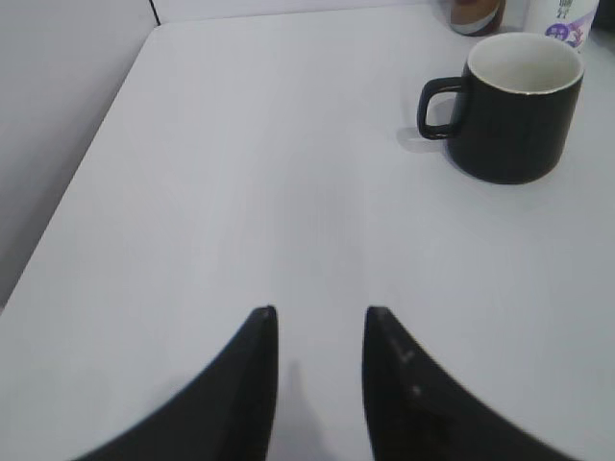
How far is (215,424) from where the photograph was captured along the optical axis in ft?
0.228

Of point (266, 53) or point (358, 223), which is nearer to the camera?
point (358, 223)

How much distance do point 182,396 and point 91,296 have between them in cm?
29.7

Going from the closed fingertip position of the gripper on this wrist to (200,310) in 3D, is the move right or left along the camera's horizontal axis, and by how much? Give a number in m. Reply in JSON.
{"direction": "left", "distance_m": 0.077}

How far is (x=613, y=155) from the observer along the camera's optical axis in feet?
1.272

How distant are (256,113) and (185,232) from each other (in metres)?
0.158

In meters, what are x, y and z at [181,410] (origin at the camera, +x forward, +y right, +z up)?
(0.074, -0.020, -0.030)

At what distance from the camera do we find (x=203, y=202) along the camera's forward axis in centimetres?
39.6

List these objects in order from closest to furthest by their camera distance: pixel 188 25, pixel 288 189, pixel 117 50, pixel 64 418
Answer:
pixel 64 418 → pixel 288 189 → pixel 117 50 → pixel 188 25

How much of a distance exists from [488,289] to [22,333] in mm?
317

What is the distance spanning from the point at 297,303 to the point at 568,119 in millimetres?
235

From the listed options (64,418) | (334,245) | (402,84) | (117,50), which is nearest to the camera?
(64,418)

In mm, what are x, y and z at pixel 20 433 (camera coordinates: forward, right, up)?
(280, -169, -130)

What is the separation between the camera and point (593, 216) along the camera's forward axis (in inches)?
13.73

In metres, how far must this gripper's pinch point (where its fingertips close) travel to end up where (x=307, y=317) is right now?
0.198

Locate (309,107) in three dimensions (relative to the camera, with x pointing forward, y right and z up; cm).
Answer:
(47.3, 0.2, 10.7)

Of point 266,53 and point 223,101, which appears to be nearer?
point 223,101

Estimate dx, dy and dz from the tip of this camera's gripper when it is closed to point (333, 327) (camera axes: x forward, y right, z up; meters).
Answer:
(0.188, 0.014, -0.038)

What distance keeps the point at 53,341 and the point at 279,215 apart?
0.180m

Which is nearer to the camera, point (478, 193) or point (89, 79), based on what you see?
point (478, 193)

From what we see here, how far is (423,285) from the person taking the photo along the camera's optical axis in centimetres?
32.3

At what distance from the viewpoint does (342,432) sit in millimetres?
265

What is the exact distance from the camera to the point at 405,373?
0.085m

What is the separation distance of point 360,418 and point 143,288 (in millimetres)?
176

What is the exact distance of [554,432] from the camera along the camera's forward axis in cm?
25.5

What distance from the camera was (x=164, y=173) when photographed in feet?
1.392

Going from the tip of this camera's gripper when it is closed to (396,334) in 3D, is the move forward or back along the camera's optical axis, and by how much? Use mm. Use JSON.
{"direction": "back", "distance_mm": 20}
